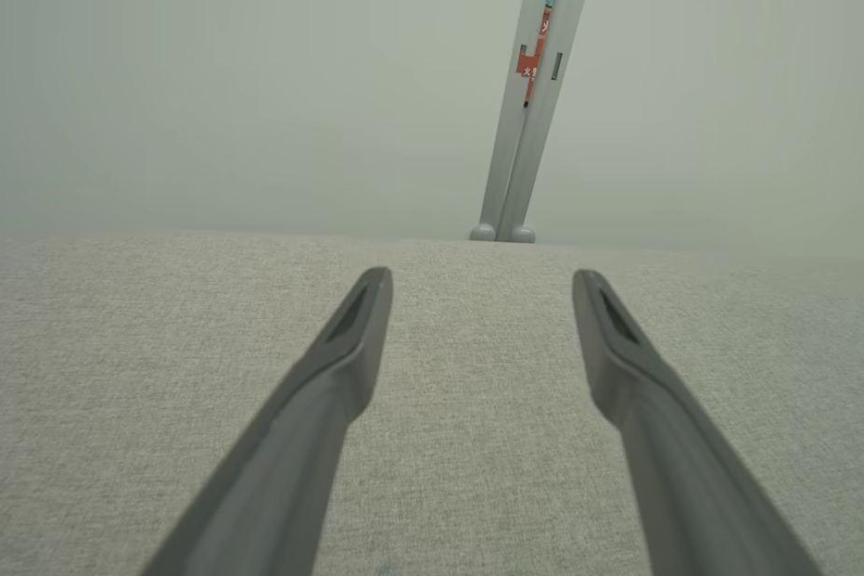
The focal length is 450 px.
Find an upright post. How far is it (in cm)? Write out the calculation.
Position in the image: (531, 125)
Endpoints: (505, 83), (559, 95)
Apparent size = √((559 - 505)² + (95 - 83)²) = 55 px
True size ≈ 7.7 cm
Distance = focal length · true size / apparent size = 450 · 7.7 / 55 = 63.0 cm
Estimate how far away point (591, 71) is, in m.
0.62
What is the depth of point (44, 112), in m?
0.53
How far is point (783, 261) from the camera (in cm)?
48.5
